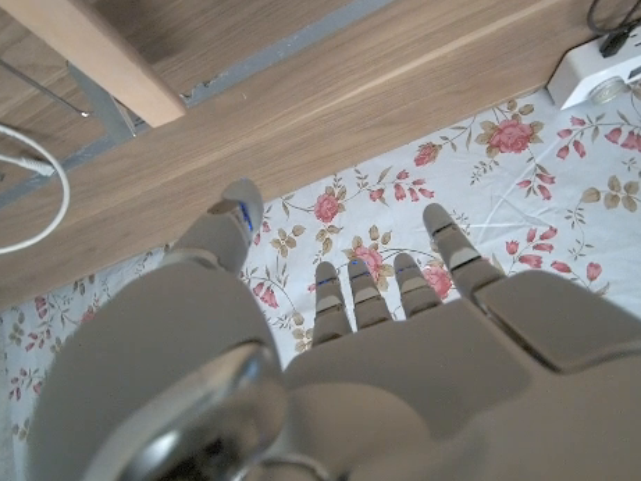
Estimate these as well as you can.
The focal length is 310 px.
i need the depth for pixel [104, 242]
Looks like 56.7 centimetres.
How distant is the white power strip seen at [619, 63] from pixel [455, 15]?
Roughly 25.1 centimetres.
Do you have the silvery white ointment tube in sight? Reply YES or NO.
NO
